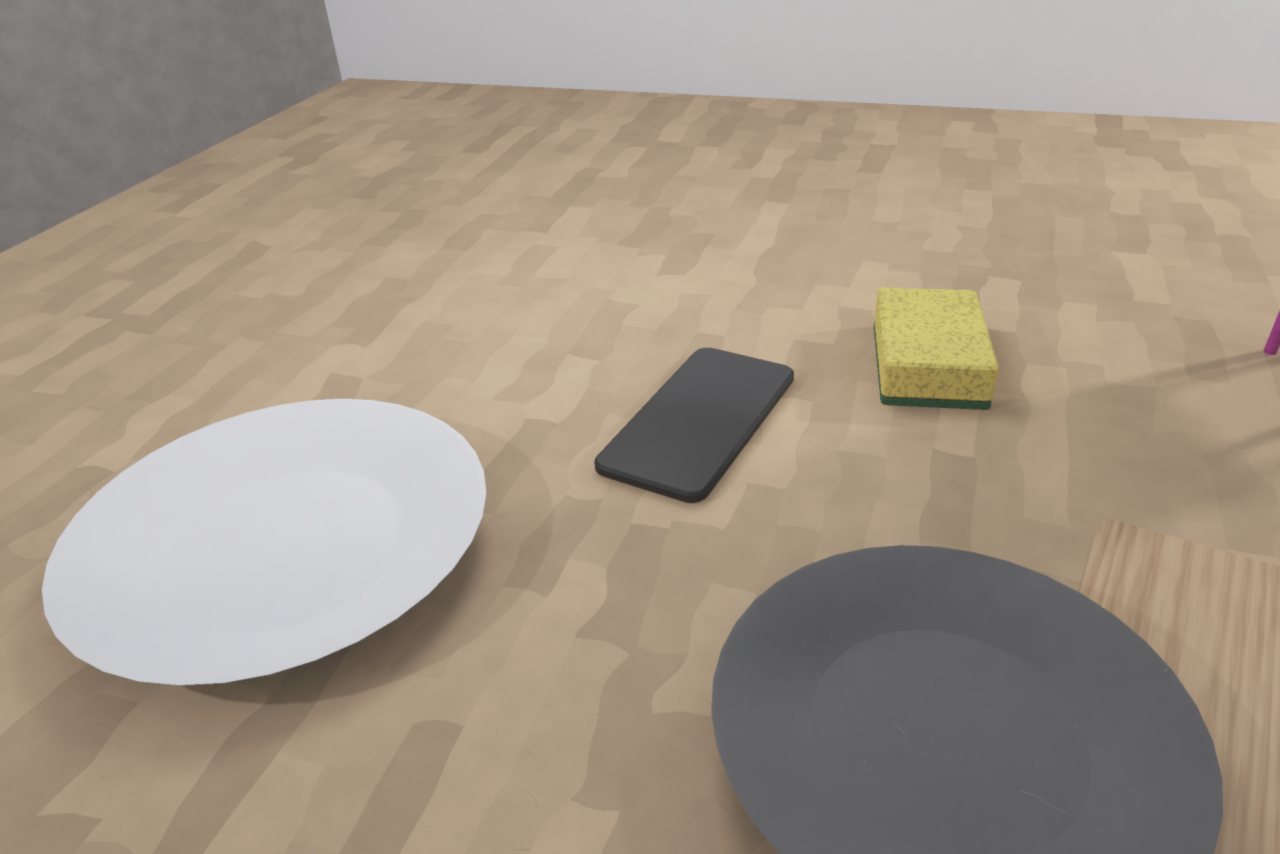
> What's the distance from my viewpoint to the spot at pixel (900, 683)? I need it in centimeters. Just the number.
42.2
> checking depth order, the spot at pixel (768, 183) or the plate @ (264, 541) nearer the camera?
plate @ (264, 541)
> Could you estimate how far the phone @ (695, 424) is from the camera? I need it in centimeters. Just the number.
58.8
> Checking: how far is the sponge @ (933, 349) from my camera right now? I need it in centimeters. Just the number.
60.1
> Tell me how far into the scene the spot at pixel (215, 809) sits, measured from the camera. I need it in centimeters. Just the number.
39.1
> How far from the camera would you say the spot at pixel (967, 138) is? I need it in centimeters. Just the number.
101.5
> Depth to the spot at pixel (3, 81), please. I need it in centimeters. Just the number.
242.5
